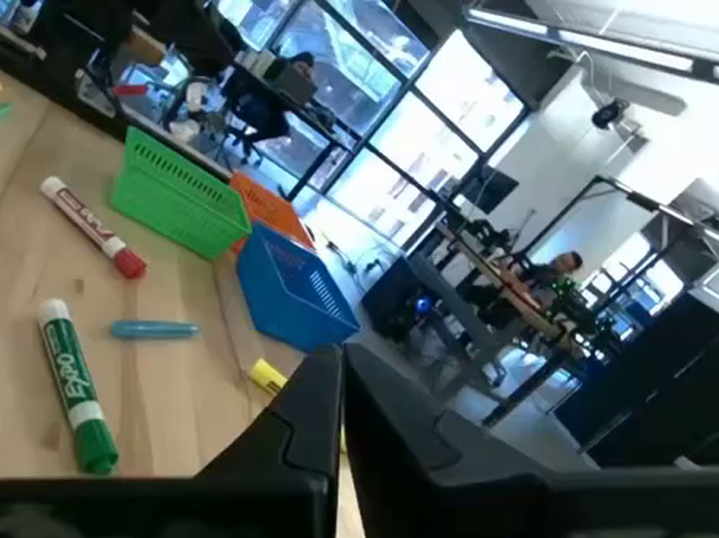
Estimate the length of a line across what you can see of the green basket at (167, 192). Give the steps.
Physical span ≈ 13.5 cm
Edges: (123, 167), (237, 238)
Span in pixels = √((237 - 123)² + (238 - 167)²) = 134 px
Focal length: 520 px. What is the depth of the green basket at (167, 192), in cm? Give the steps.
Depth = focal length × physical span / span in pixels = 520 × 13.5 / 134 = 52.4 cm
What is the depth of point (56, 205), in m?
0.45
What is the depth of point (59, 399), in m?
0.29
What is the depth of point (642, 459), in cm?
404.6
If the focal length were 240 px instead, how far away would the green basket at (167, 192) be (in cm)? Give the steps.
Depth = focal length × physical span / span in pixels = 240 × 13.5 / 134 = 24.2 cm
